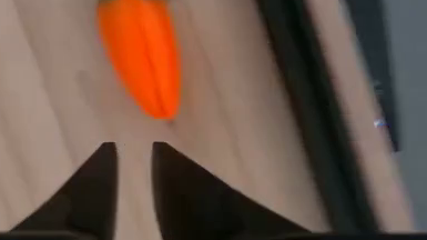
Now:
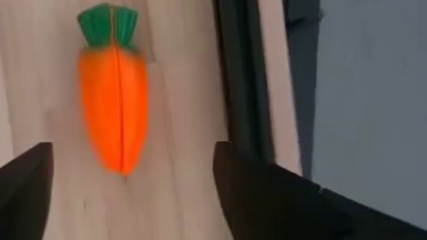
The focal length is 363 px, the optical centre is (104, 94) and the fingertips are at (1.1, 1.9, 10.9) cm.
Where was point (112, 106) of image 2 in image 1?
[138, 50]
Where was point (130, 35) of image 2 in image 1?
out of view
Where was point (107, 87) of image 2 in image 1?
[128, 31]
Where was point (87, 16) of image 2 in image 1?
out of view
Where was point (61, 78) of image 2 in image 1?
[86, 37]
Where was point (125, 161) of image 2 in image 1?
[166, 104]
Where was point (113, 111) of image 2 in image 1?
[140, 55]
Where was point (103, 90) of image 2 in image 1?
[126, 36]
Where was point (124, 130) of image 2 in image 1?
[156, 72]
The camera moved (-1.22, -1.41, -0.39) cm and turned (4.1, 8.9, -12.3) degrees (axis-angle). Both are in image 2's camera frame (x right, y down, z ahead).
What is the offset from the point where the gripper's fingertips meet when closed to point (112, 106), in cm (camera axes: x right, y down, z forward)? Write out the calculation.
In image 1: (138, 50)
Lens distortion: small
Without the rotation = (138, 50) rotated by (-4.1, -8.9, 12.3) degrees = (88, 78)
Disparity in y = 78 - 106 = -28 px
Pixels from centre = 78 - 94 = -16 px
Depth = (focal length · move down - pixels from centre · move ahead) / disparity = (363 · (-1.41) - (-16) · (-0.39)) / (-28) = (-511.83 - 6.24) / (-28) = -518.07 / (-28) = 18.5 cm
Right of the camera = (x - centre x) · depth / focal length = (112 - 104) · 18.5 / 363 = 0.4 cm
Down from the camera = (y - centre y) · depth / focal length = (106 - 94) · 18.5 / 363 = 0.6 cm
From the fingertips = (right, down, depth) - fingertips = (0.4, 0.6, 18.5) - (1.1, 1.9, 10.9) = (-0.7, -1.3, 7.6) cm
Would the fingertips close on that exact spot? no
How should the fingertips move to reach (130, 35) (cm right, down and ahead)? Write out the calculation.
In image 1: out of view, so can't triangulate
Estimated depth ≈ 18.8 cm
Right of the camera = (x - centre x) · depth / focal length = (130 - 104) · 18.8 / 363 = 1.3 cm
Down from the camera = (y - centre y) · depth / focal length = (35 - 94) · 18.8 / 363 = -3.1 cm
From the fingertips = (right, down, depth) - fingertips = (1.3, -3.1, 18.8) - (1.1, 1.9, 10.9) = (0.2, -5.0, 7.9) cm
Would the fingertips close on that exact spot? no
